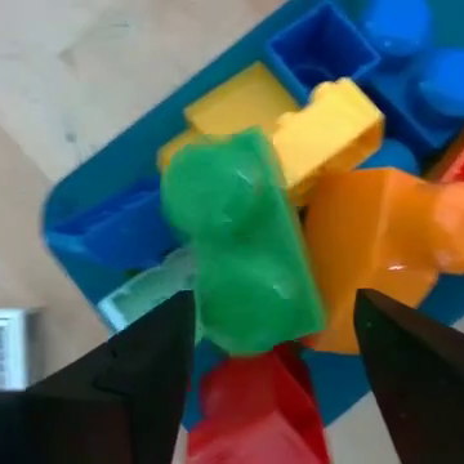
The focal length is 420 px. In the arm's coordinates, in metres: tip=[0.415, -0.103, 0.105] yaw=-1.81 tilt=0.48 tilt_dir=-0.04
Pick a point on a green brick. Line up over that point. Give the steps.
Green brick: at (227, 206)
Where the gripper would land: (274, 303)
Offset right in the picture ≈ -0.013 m
Offset up in the picture ≈ 0.027 m
Picture right, in the arm's axes = (cos(yaw), sin(yaw)) = (cos(-1.81), sin(-1.81)) = (-0.237, -0.972)
Picture up, in the arm's axes = (-sin(yaw), cos(yaw)) = (0.972, -0.237)
Move = offset right · picture right + offset up · picture up = -0.013 · (-0.237, -0.972) + 0.027 · (0.972, -0.237) = (0.029, 0.006) m
Goal = tip + move = (0.415, -0.103) + (0.029, 0.006) = (0.444, -0.097) m
Distance to move = √(0.029² + 0.006²) = 0.030 m
Lined up before moving (within 0.02 m)? 0.030 ≥ 0.02, so no
